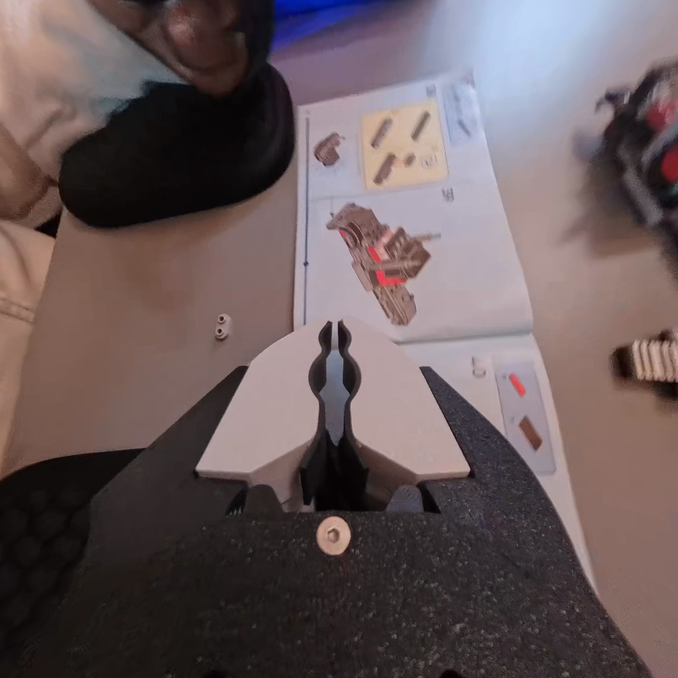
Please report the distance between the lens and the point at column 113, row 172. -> roughly 0.204 m
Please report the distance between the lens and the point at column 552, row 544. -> roughly 0.053 m
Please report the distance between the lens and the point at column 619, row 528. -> roughly 0.120 m
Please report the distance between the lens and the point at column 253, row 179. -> roughly 0.195 m
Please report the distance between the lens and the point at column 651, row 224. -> roughly 0.153 m
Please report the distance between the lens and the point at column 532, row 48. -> roughly 0.201 m
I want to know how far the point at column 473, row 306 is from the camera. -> roughly 0.155 m
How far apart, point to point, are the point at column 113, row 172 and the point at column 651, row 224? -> roughly 0.338 m
